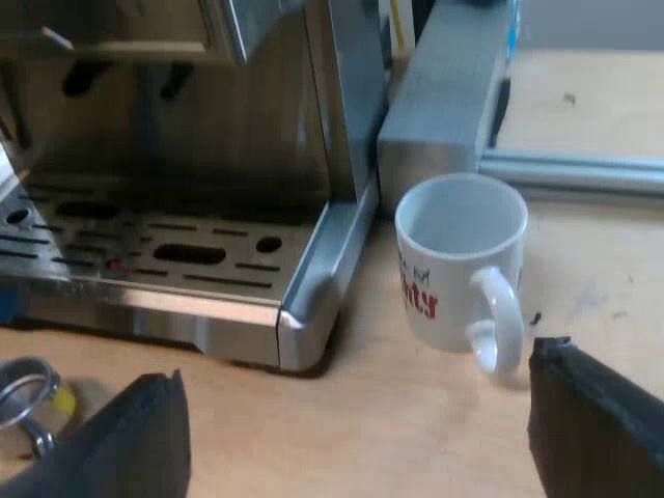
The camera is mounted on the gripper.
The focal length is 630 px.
Find the true width of the white mug. [centimetres] Format: JSON -> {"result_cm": 7.6}
How much length does the white mug have? [centimetres] Format: JSON -> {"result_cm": 12.1}
For this image, determine the depth of the white mug. [centimetres] Format: JSON -> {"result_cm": 37.2}
What's the depth of the drip tray in this frame? [centimetres] Format: JSON -> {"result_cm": 46.8}
